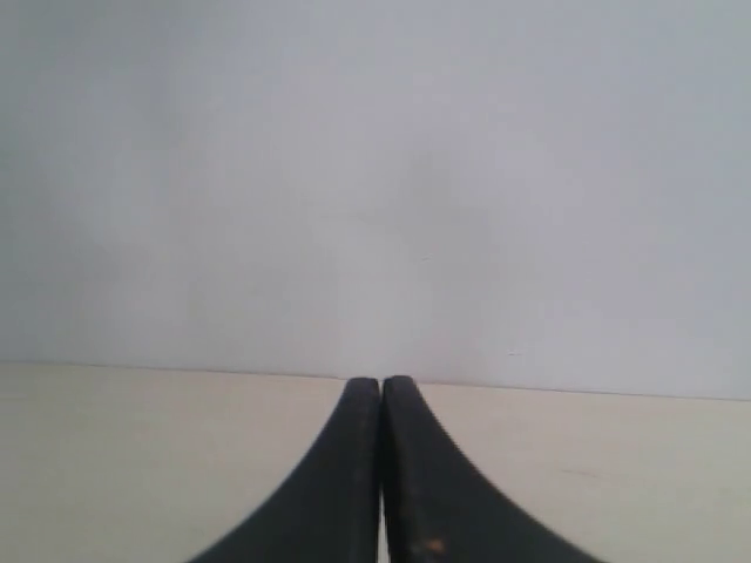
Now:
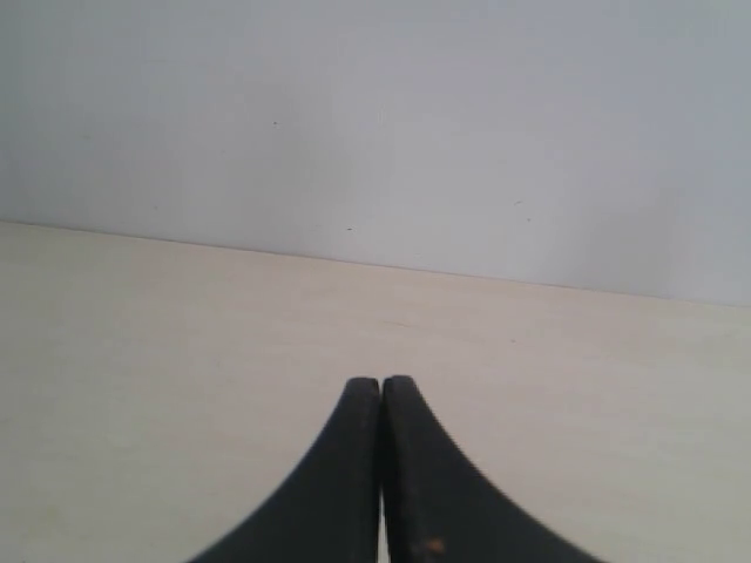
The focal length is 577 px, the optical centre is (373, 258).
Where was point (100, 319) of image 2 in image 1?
hidden
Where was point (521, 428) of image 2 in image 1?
out of view
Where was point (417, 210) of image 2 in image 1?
[587, 330]
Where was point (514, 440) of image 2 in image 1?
out of view
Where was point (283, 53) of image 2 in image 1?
[428, 197]
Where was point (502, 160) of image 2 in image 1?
[681, 270]
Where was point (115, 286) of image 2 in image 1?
[298, 439]
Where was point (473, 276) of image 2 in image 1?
[664, 394]
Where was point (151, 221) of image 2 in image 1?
[322, 359]
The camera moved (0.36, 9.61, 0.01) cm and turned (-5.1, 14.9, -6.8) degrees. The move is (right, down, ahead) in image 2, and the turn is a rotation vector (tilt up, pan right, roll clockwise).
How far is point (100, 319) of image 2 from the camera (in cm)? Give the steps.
Same point in image 1: hidden, so can't triangulate
Depth by eye ~ 56.3 cm
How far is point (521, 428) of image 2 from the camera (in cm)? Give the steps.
Same point in image 1: out of view, so can't triangulate
Depth by eye ~ 46.2 cm
